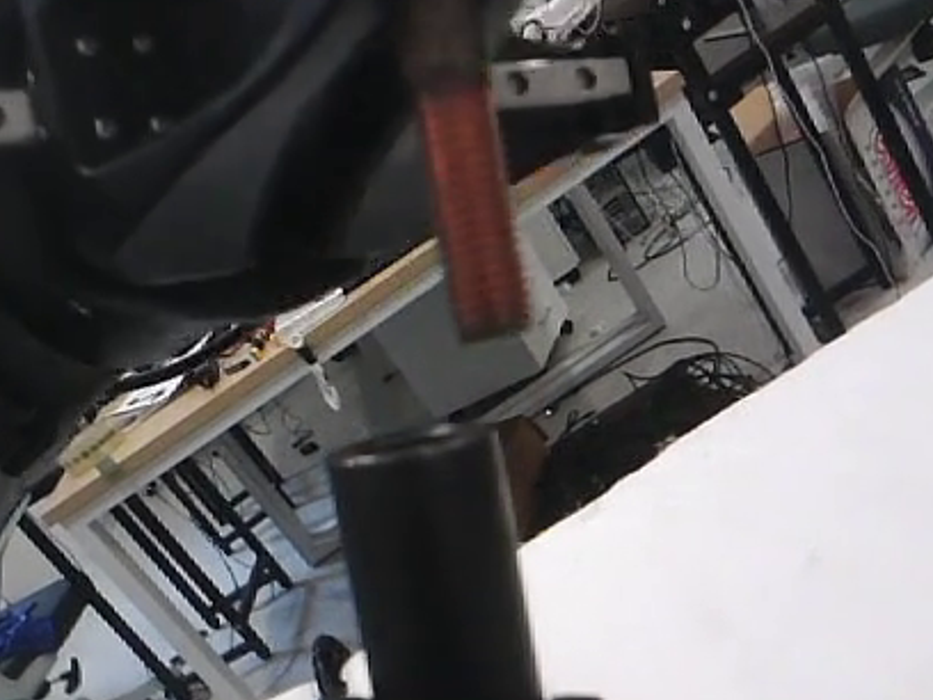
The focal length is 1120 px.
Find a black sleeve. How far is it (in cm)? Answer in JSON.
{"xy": [435, 589], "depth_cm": 11.1}
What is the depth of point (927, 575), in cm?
48.4
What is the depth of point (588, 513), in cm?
71.3
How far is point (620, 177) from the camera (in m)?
3.54
